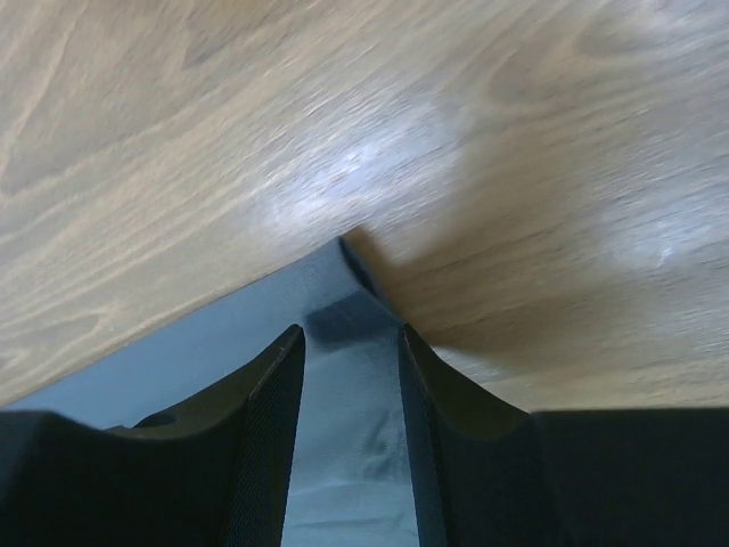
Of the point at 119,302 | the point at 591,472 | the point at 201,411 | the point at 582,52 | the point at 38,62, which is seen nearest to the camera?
the point at 591,472

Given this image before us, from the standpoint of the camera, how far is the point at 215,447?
64mm

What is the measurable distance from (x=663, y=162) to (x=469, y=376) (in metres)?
0.08

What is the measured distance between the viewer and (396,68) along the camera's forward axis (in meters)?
0.12

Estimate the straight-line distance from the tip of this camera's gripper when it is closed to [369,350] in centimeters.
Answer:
1.7

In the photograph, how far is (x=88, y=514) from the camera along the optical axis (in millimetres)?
41

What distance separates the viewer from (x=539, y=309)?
132 millimetres

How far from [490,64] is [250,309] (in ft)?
0.40

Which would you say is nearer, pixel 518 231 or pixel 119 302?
pixel 518 231

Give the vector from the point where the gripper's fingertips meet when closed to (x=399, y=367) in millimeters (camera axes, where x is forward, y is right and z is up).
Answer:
(0, 17, -11)

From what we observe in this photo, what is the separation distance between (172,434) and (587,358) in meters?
0.12

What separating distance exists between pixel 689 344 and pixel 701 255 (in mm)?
25

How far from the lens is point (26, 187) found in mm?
201

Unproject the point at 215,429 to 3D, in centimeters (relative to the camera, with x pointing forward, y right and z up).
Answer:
(6.8, -2.3, -2.3)

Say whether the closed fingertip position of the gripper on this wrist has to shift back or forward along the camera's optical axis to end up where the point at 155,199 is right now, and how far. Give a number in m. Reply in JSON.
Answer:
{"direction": "forward", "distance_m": 0.025}

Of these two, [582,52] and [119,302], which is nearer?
[582,52]

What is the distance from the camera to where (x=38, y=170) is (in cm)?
19.4

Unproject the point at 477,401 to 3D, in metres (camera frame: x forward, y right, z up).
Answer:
(0.083, 0.021, -0.023)

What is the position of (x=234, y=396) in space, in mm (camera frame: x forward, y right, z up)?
(88, -26, -24)

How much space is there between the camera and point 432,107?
122 millimetres

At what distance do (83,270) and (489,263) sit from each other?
18.5 centimetres

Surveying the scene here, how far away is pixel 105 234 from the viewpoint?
0.19 m

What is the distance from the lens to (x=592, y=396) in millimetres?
136

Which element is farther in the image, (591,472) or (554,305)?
(554,305)

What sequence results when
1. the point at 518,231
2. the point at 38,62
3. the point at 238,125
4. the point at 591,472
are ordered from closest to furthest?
the point at 591,472
the point at 518,231
the point at 238,125
the point at 38,62

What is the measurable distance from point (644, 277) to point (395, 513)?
13.9 cm

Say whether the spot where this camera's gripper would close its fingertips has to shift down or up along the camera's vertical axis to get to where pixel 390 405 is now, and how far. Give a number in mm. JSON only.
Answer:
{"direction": "down", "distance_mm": 29}
